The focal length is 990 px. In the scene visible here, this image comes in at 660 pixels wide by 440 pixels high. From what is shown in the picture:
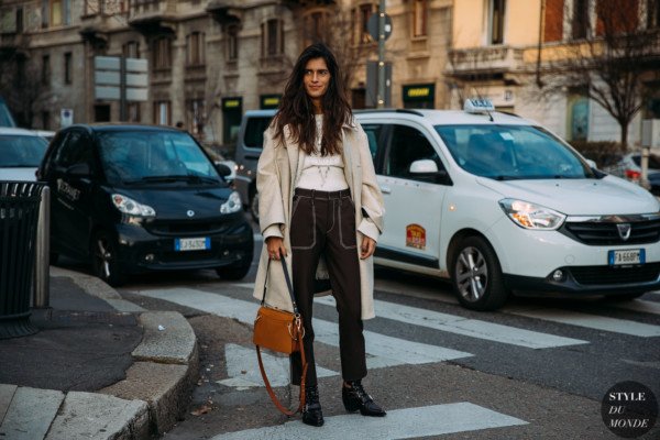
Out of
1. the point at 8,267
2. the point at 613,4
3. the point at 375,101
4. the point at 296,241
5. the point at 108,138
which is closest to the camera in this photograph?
the point at 296,241

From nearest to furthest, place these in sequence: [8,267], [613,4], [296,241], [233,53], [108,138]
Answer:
1. [296,241]
2. [8,267]
3. [108,138]
4. [613,4]
5. [233,53]

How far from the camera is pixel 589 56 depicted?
3036cm

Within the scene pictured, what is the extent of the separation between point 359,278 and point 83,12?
51479 millimetres

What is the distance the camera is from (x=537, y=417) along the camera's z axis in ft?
17.7

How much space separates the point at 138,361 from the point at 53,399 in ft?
3.14

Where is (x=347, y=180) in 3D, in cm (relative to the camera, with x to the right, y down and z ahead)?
(9, -20, 514)

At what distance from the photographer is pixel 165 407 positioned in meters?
5.13

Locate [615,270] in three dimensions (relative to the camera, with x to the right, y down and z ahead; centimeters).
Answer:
(243, 43, 847)

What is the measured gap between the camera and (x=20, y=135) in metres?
15.8

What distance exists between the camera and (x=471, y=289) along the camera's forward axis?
8.93m

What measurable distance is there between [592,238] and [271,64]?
36.0 m

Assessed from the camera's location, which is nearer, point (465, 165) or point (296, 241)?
point (296, 241)

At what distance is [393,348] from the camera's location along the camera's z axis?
23.6ft

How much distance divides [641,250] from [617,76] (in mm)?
20933

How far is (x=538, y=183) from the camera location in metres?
8.98

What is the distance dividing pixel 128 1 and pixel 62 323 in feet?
143

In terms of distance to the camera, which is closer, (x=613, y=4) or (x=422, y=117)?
(x=422, y=117)

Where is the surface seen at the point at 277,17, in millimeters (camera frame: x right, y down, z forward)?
(-2256, -8762, 42938)

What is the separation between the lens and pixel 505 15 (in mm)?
34438

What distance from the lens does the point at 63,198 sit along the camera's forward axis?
11.1 m

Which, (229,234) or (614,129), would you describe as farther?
(614,129)

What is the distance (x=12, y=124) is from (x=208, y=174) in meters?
11.2
